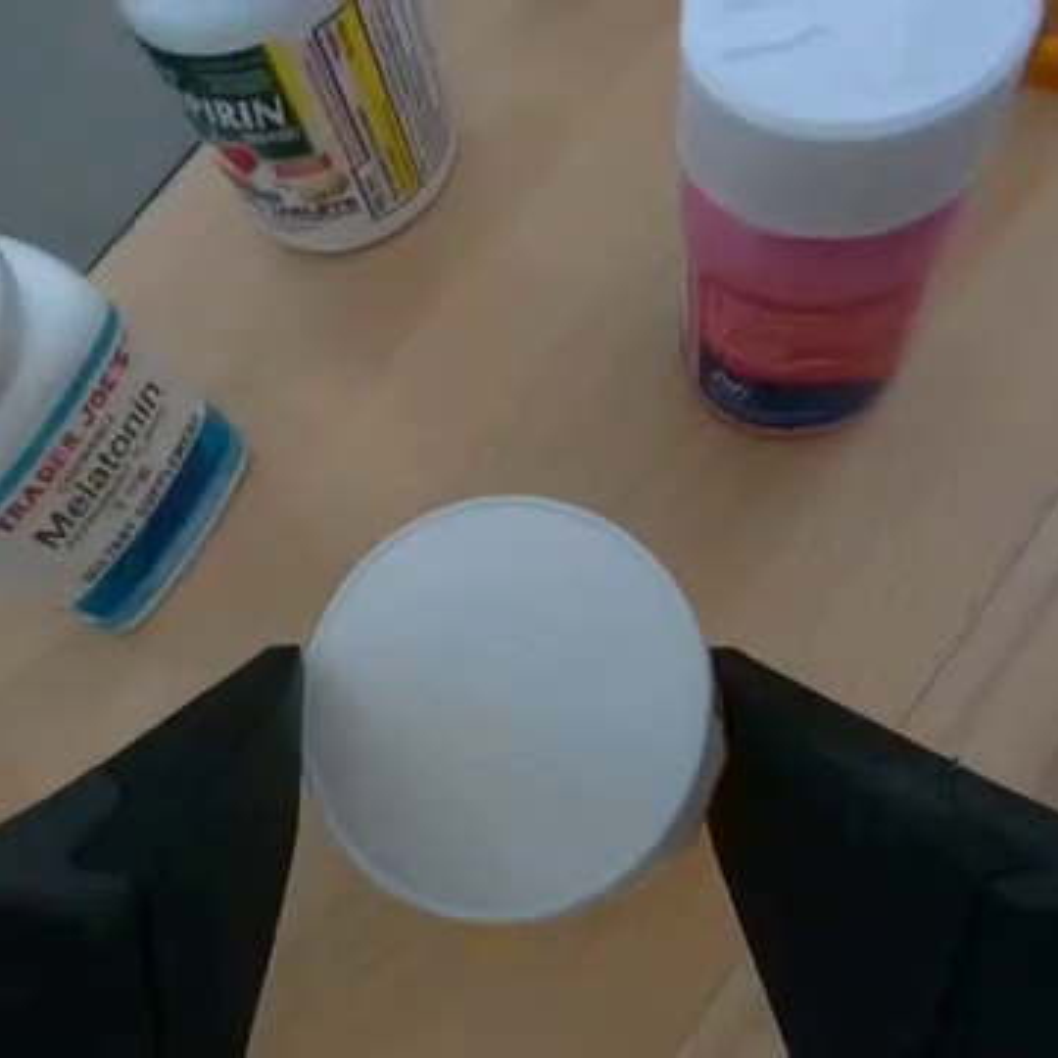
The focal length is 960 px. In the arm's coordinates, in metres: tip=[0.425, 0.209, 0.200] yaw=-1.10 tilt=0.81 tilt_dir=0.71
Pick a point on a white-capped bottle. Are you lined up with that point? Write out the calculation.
White-capped bottle: pixel (504, 706)
Where the gripper would land if it went straight down: (511, 703)
Error right in the picture ≈ 0.001 m
Error up in the picture ≈ -0.004 m
Picture right, in the arm's axes = (cos(yaw), sin(yaw)) = (cos(-1.10), sin(-1.10)) = (0.454, -0.891)
Picture up, in the arm's axes = (-sin(yaw), cos(yaw)) = (0.891, 0.454)
Move = error right × picture right + error up × picture up = 0.001 × (0.454, -0.891) + (-0.004) × (0.891, 0.454) = (-0.003, -0.003) m
Target = tip + move = (0.425, 0.209) + (-0.003, -0.003) = (0.422, 0.206) m
Distance to move = √((-0.003)² + (-0.003)²) = 0.004 m
Lined up (within 0.02 m)? 0.004 < 0.02, so yes
